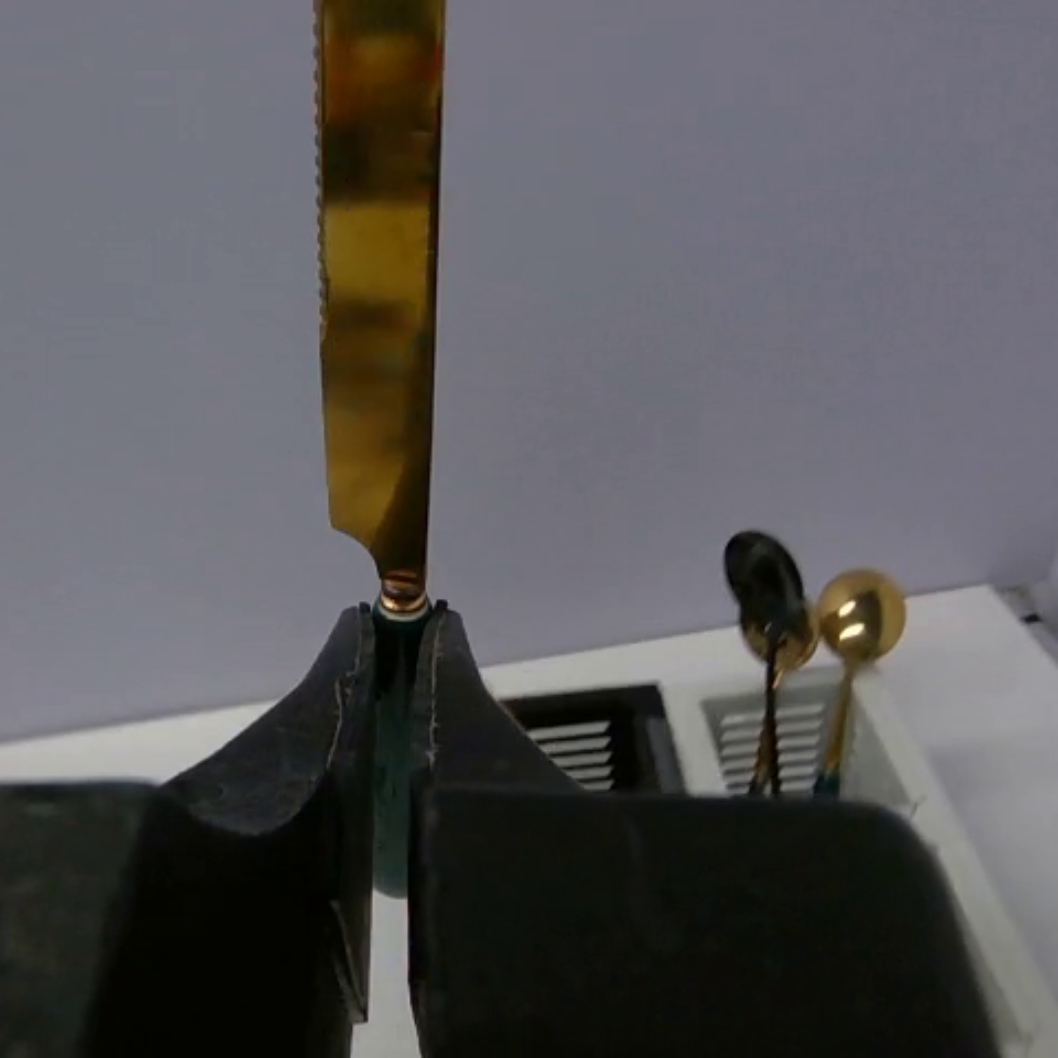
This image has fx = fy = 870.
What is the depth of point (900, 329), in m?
0.497
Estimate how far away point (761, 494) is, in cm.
56.3
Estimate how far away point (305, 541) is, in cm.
56.1
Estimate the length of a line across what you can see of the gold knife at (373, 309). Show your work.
True size ≈ 1.4 cm
Opposite edges: (322, 309), (435, 309)
Apparent size = 435 - 322 = 113 px
